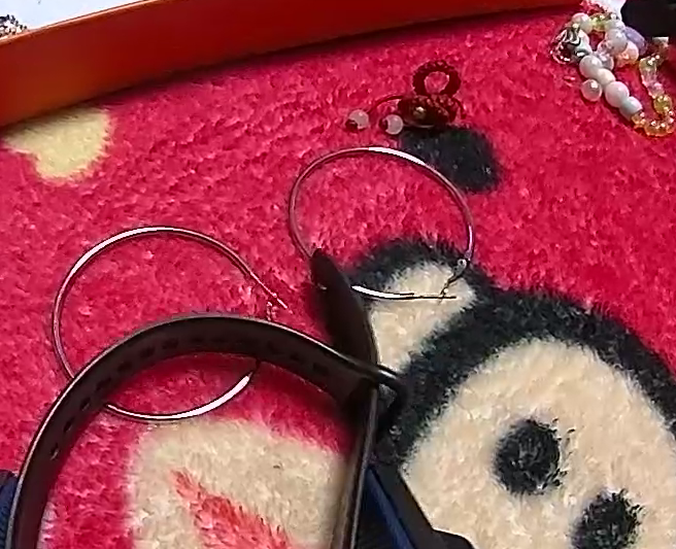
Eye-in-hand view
Query: Taking depth into account, what's the distance between the surface at (518, 239) and the surface at (555, 175)? (in cm) Just the number.
Result: 3.5
Query: In this picture, how far from the camera is the surface at (518, 239)? (in cm) Just the number.
Result: 17.1
Query: Is it the surface at (53, 184) or the surface at (555, 175) that's farther from the camera?
Result: surface at (555, 175)
Query: How far back from the lens is the surface at (365, 36)? (in cm) Just the number.
Result: 21.4
Query: Looking at this photo, what's the depth of the surface at (29, 79)? (in cm) Just the number.
Result: 15.1
Query: What's the depth to the surface at (573, 226)? (in cm) Just the number.
Result: 17.8
